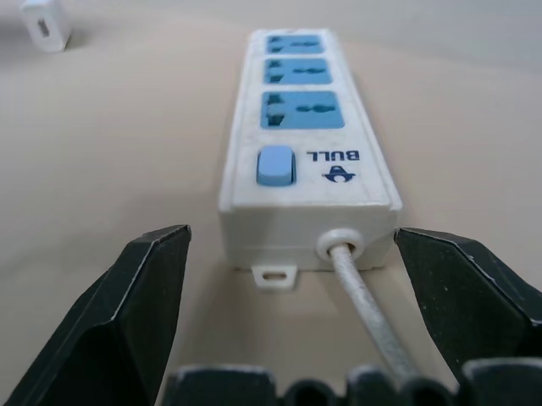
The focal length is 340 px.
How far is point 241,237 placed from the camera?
0.110 m

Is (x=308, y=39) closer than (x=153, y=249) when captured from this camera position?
No

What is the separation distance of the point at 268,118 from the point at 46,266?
0.104m

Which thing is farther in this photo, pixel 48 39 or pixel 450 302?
pixel 48 39

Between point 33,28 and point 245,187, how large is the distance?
0.284 metres

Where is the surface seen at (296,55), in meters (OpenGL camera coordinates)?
(0.016, 0.080, -0.181)

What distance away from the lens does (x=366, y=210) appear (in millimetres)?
105

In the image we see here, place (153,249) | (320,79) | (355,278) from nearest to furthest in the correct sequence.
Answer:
(153,249) → (355,278) → (320,79)

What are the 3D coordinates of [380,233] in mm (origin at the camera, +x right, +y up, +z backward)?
(38, -10, -112)

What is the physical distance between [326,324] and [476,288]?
0.056 m

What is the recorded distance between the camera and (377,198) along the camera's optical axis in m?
0.105

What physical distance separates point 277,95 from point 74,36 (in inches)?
10.70

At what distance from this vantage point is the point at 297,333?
0.362 ft

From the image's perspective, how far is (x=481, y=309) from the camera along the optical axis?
0.066m

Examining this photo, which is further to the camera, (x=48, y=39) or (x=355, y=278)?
(x=48, y=39)

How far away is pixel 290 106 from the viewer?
0.142m

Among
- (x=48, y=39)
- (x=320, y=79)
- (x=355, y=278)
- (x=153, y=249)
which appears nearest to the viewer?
(x=153, y=249)

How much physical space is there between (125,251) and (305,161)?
0.213ft

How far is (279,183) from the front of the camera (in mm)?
105

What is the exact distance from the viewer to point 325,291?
122mm

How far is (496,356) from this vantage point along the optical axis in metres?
0.063

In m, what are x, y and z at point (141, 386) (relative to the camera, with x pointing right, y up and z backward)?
(-0.024, -0.036, -0.064)

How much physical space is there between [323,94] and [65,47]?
26.8 cm
